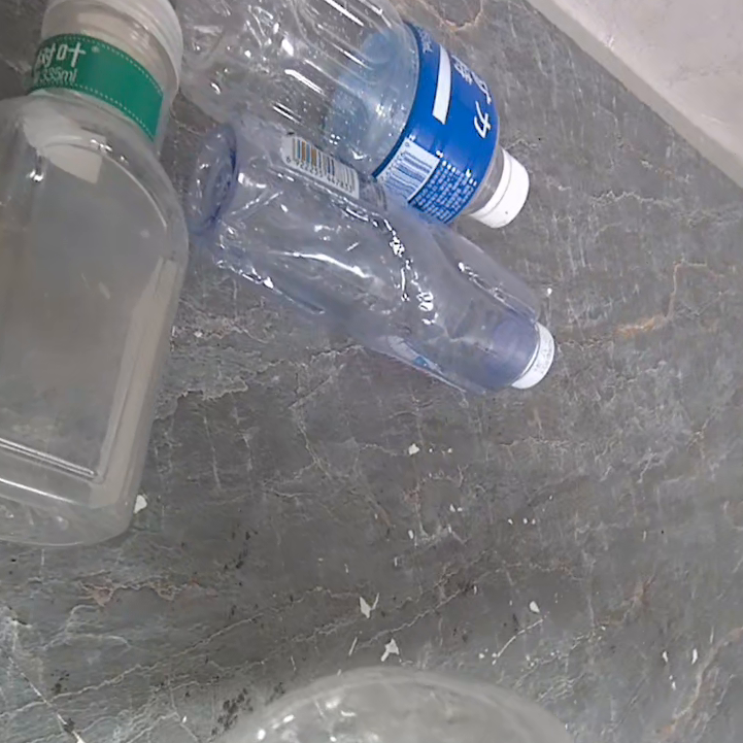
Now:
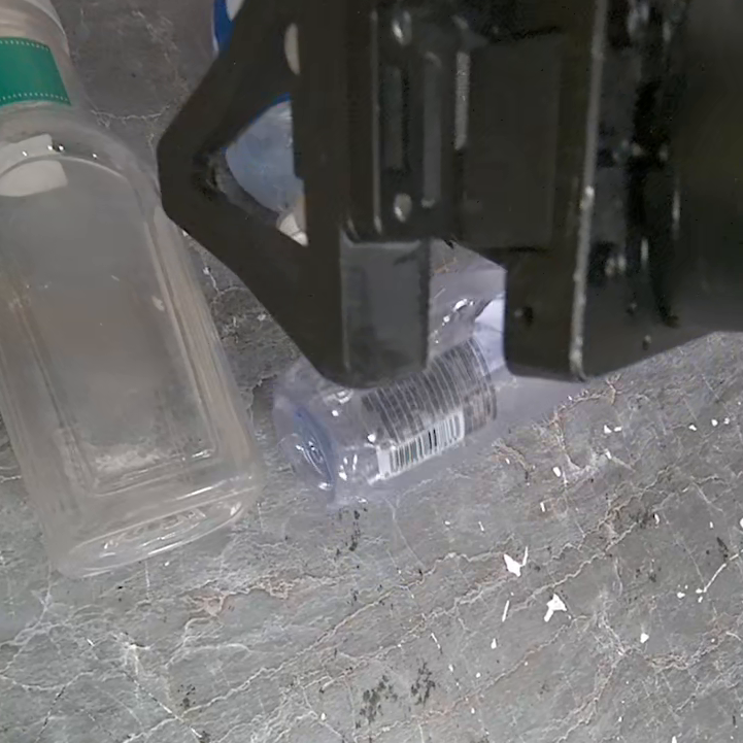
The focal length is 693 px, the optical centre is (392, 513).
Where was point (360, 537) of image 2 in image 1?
[247, 557]
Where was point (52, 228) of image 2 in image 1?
[75, 210]
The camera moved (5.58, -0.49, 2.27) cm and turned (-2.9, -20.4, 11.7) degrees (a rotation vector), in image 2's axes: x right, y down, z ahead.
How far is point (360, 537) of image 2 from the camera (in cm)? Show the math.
In image 1: (247, 557)
Lens distortion: small
Without the rotation = (247, 557) rotated by (2.9, 20.4, -11.7) degrees = (503, 524)
Shift in x = 503 - 360 = 143 px
Pixels from centre = 503 - 392 = 111 px
Depth = (focal length * move right - pixels from centre * move ahead) / shift = (693 * 5.58 - 111 * 2.27) / 143 = (3866.94 - 251.97) / 143 = 3614.97 / 143 = 25.3 cm
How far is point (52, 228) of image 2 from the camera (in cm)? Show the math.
In image 1: (75, 210)
Lens distortion: small, but non-square pixels can throw off triangulation
Estimated depth: about 17.3 cm
